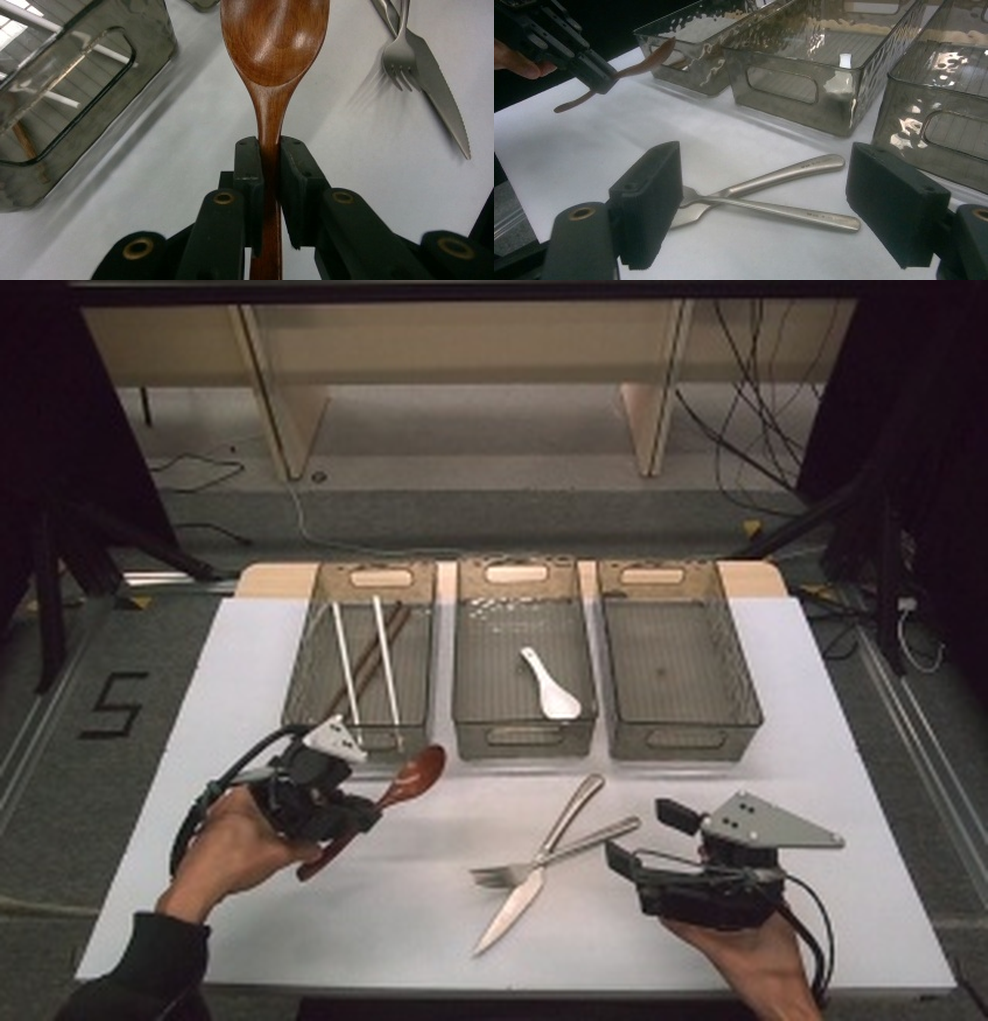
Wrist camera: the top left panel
Tell me whether pixel <177, 242> is closer to the camera than the wooden spoon at pixel <274, 44>. Answer: Yes.
is pixel <475, 90> further away than 0.3 m from cam Answer: No.
Compute the depth of pixel <225, 93> in camera coordinates. Give it in meters. Answer: Maybe 0.183 m.
Find the depth of pixel <405, 230>. Give it in meters. Answer: 0.169 m or so.
i need the depth for pixel <18, 32>
Give it in meters. Answer: Roughly 0.181 m.
depth from camera for pixel <124, 232>
Give it in meters. Answer: It's 0.158 m away.
What depth does the camera see pixel <39, 29> at, in meters? Answer: Pixel <39, 29> sits about 0.183 m away.
